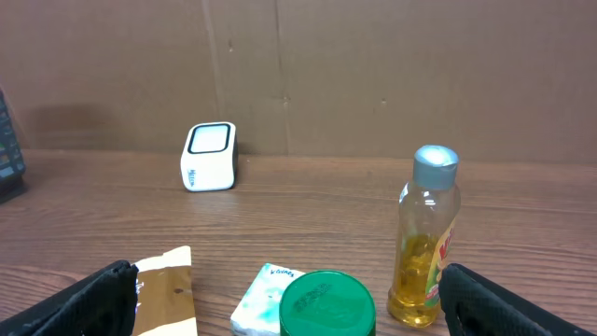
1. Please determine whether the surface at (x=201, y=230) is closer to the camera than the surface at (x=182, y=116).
Yes
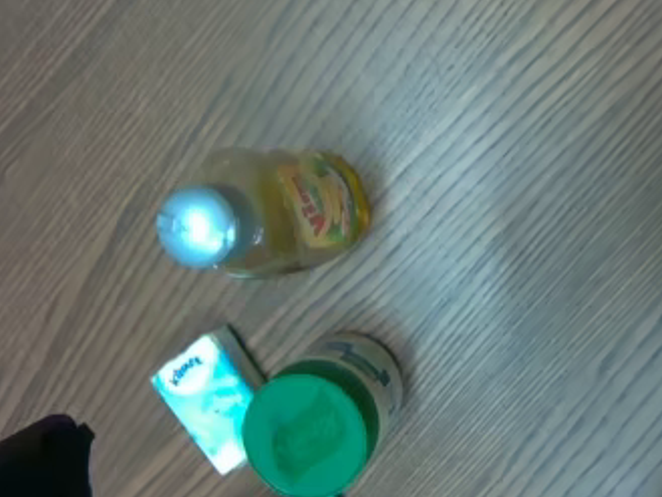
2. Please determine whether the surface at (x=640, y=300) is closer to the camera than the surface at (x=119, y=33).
Yes
